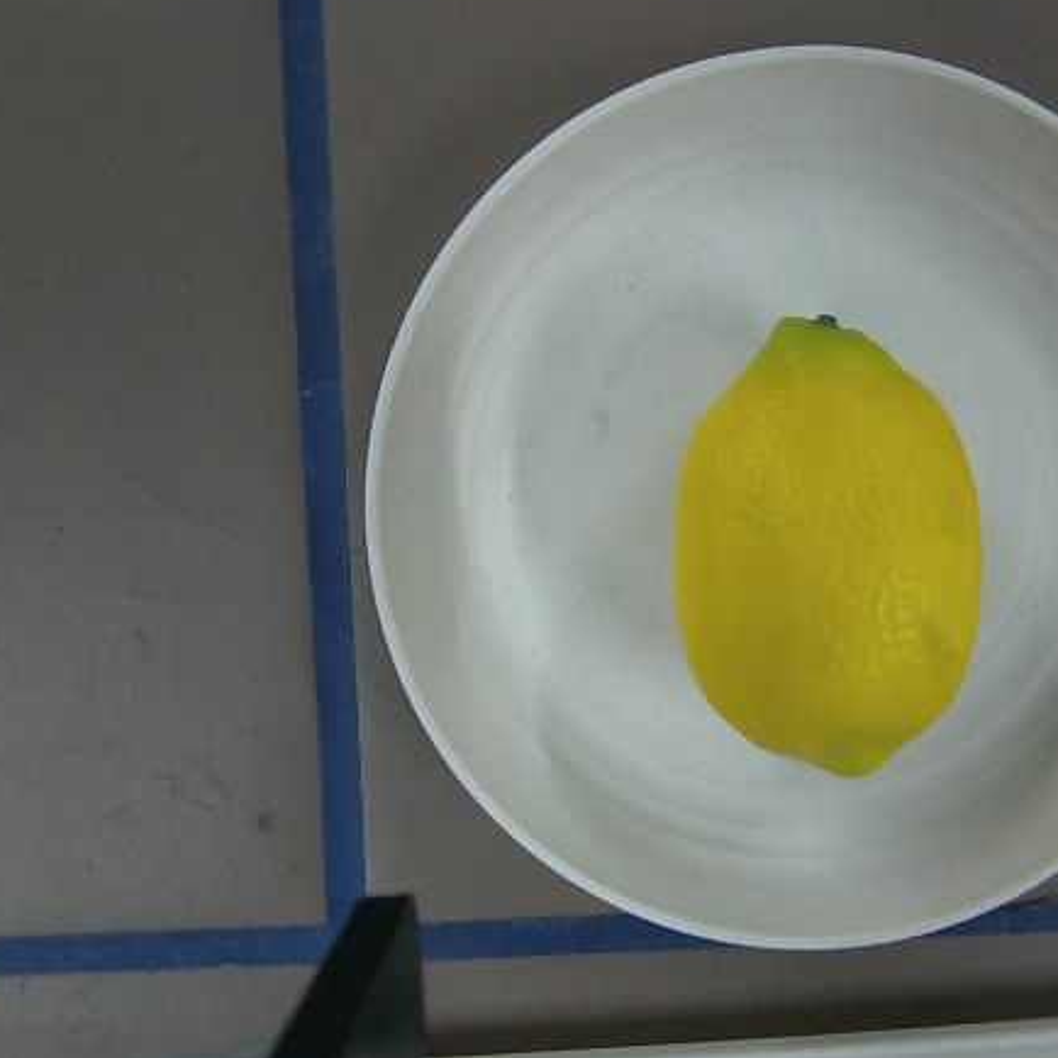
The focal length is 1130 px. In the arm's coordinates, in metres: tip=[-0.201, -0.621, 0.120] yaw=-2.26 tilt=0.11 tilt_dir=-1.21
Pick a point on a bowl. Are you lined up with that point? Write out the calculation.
Bowl: at (888, 191)
Spot straight below the gripper: (697, 742)
Error right in the image ~ 0.046 m
Error up in the image ~ 0.128 m
Image right, in the arm's axes = (cos(yaw), sin(yaw)) = (cos(-2.26), sin(-2.26)) = (-0.636, -0.772)
Image up, in the arm's axes = (-sin(yaw), cos(yaw)) = (0.772, -0.636)
Move = error right * image right + error up * image up = 0.046 * (-0.636, -0.772) + 0.128 * (0.772, -0.636) = (0.070, -0.117) m
New position = tip + move = (-0.201, -0.621) + (0.070, -0.117) = (-0.131, -0.738) m
Length of the move = sqrt(0.070**2 + (-0.117)**2) = 0.136 m
Lined up (within 0.02 m)? 0.136 >= 0.02, so no
